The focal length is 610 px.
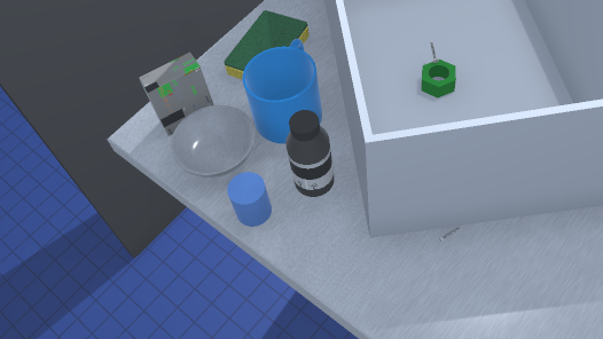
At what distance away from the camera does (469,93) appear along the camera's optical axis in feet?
2.436

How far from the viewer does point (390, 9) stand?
0.838 metres

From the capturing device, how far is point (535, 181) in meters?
0.594

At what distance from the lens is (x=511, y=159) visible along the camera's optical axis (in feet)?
1.832

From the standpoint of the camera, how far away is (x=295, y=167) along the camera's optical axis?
65.2 centimetres

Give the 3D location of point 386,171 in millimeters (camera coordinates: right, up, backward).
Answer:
(75, -1, -552)

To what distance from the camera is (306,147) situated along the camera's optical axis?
0.621 meters

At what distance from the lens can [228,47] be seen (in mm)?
839

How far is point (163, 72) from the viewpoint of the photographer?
0.708 meters

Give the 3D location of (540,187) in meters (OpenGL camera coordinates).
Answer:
(0.228, -0.017, -0.603)

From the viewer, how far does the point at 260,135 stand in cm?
74.7
